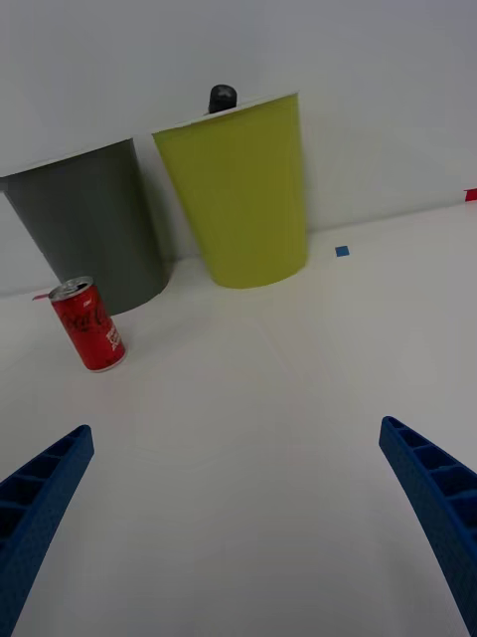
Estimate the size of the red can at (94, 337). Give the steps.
Actual size ≈ 11.3 cm
Endpoints: (67, 281), (110, 368)
Size in pixels = √((110 − 67)² + (368 − 281)²) = 97 px
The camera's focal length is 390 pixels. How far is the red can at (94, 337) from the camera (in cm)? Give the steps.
Depth = focal length × actual size ÷ size in pixels = 390 × 11.3 ÷ 97 = 45.4 cm
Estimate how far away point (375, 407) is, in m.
0.322
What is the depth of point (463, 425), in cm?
28.6
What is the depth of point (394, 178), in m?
0.636
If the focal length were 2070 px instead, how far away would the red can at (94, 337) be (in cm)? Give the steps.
Depth = focal length × actual size ÷ size in pixels = 2070 × 11.3 ÷ 97 = 241.1 cm
